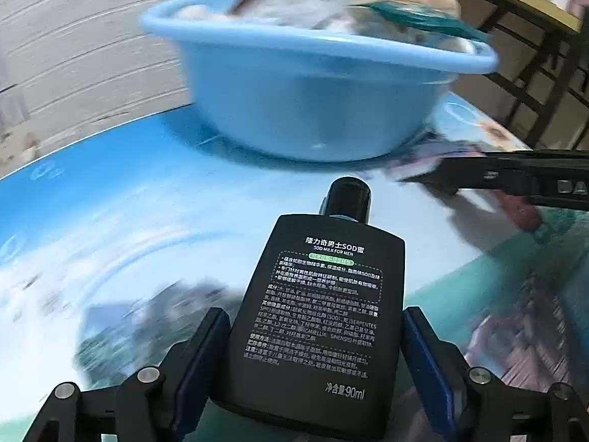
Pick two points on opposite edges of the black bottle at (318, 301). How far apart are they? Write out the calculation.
Actual span ≈ 5.6 cm
Edges: (249, 286), (400, 320)
Span in the image = sqrt((400 - 249)^2 + (320 - 286)^2) = 155 px
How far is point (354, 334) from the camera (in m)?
0.097
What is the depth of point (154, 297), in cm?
12.8
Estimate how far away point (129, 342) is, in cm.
11.2
